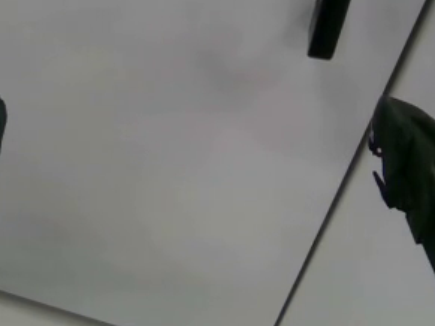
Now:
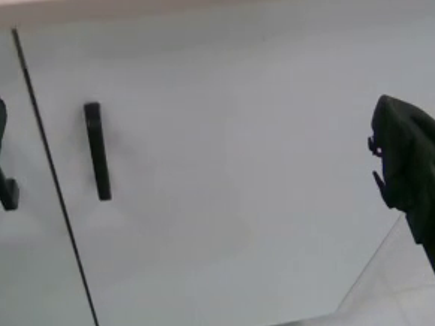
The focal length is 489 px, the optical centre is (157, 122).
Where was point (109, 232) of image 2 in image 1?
hidden
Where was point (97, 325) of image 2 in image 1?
[277, 318]
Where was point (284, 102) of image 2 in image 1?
out of view
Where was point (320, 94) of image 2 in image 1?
out of view
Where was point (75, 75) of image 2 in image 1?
out of view
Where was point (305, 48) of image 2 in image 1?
out of view
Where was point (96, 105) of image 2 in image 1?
out of view
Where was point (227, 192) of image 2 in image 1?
out of view
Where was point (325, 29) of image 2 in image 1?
out of view
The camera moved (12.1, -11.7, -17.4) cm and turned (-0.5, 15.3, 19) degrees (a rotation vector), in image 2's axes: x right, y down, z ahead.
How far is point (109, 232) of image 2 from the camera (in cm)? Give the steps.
Match in image 1: hidden, so can't triangulate
Estimated depth ≈ 48.1 cm
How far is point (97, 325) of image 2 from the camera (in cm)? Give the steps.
Match in image 1: (277, 318)
Lens distortion: small
Corrected for the turn = (277, 318) rotated by (0.5, -15.3, -19) degrees = (200, 278)
Shift in x = 200 - 97 = 103 px
Pixels from centre = 200 - 157 = 43 px
Depth = (focal length · move right - pixels from centre · move ahead) / shift = (489 · 12.1 - 43 · (-17.4)) / 103 = (5916.9 - (-748.2)) / 103 = 6665.1 / 103 = 64.7 cm
